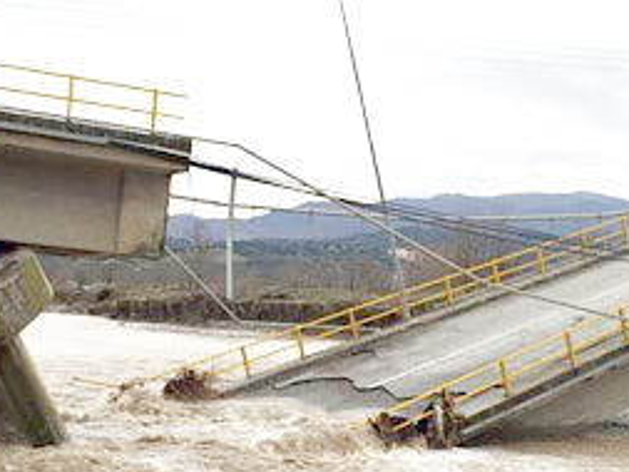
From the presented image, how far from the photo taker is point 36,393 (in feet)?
52.7

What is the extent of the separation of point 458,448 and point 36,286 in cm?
682

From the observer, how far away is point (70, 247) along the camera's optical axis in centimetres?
1639

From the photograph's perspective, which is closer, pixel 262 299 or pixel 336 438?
pixel 336 438

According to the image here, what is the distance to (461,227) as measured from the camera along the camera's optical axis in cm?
1526

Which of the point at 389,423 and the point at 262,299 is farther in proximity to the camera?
the point at 262,299

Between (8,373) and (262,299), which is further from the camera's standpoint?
(262,299)

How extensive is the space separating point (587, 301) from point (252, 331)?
39638 millimetres

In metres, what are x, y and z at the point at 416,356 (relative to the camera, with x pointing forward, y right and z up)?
(20.81, 1.91, -2.26)

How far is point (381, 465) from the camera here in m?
15.6

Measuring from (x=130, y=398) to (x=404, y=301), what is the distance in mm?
5592

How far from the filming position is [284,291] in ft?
259

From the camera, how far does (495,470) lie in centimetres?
1567

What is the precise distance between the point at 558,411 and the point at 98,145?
866 centimetres

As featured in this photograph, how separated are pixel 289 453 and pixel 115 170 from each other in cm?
481

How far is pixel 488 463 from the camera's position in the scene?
53.0ft

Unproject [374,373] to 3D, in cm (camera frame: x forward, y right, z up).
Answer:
(1983, 106, -246)

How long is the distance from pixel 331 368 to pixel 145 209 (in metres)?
5.56

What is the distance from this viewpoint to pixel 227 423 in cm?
1759

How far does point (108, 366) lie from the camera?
3295 centimetres

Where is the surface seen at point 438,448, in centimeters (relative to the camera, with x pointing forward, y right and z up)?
(1709, 192, -329)
